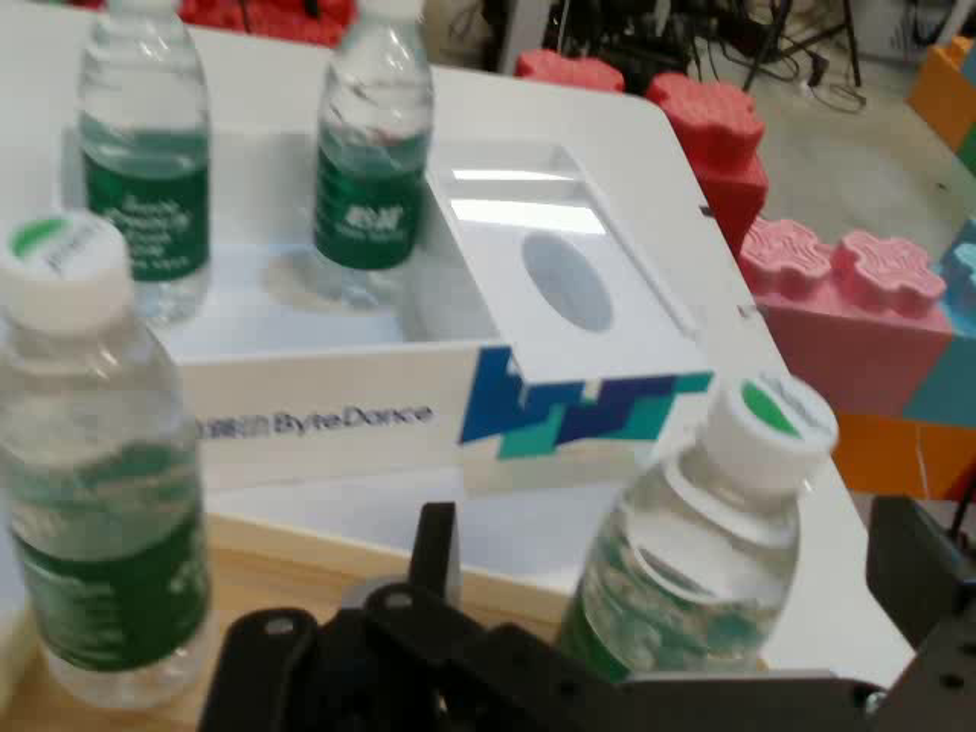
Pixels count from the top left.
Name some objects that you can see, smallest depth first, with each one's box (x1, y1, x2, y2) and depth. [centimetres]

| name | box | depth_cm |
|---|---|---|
| clear plastic water bottle | [0, 214, 210, 709] | 26.2 |
| wooden tray | [0, 517, 566, 732] | 40.5 |
| clear plastic water bottle | [79, 0, 210, 325] | 42.1 |
| white cardboard box | [159, 133, 711, 490] | 44.7 |
| clear plastic water bottle | [314, 0, 433, 310] | 46.1 |
| red plastic block | [647, 73, 769, 255] | 96.7 |
| pink plastic block | [647, 73, 764, 169] | 96.7 |
| red plastic block | [515, 49, 624, 93] | 98.5 |
| pink plastic block | [740, 221, 953, 416] | 112.3 |
| orange plastic block | [833, 413, 976, 500] | 130.0 |
| black tripod | [743, 0, 862, 92] | 241.8 |
| orange plastic block | [907, 40, 976, 151] | 246.2 |

